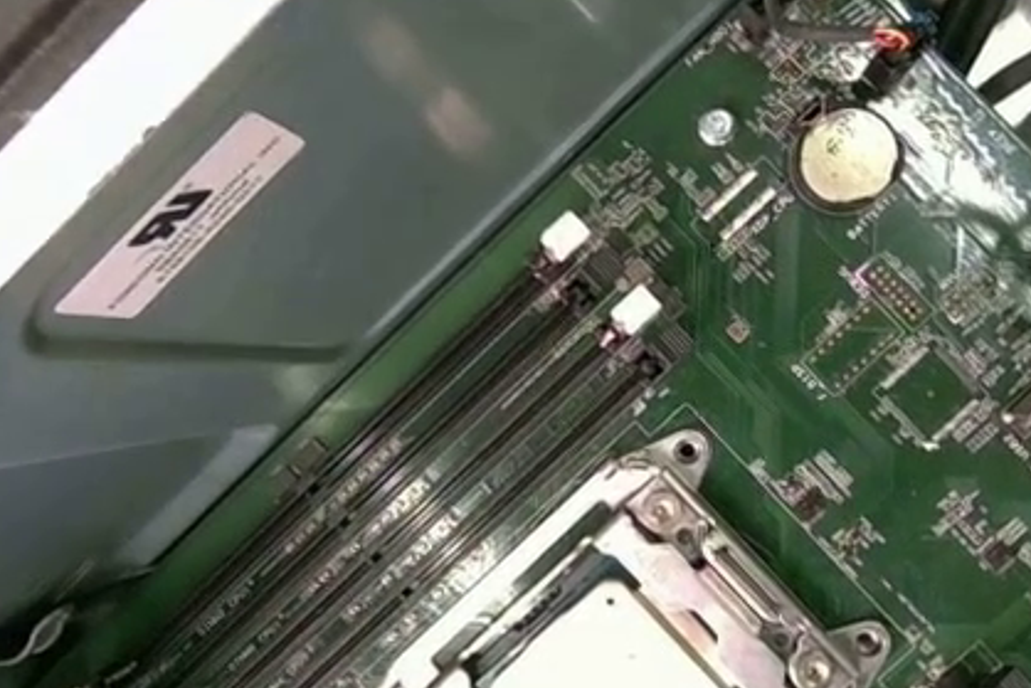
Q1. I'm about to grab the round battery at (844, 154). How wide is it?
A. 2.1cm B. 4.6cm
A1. A. 2.1cm

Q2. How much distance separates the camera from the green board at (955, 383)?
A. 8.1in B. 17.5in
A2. A. 8.1in

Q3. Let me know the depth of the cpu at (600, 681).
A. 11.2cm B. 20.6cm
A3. B. 20.6cm

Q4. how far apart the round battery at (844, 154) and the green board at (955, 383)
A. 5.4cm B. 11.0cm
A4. A. 5.4cm

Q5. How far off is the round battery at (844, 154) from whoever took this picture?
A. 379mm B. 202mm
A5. B. 202mm

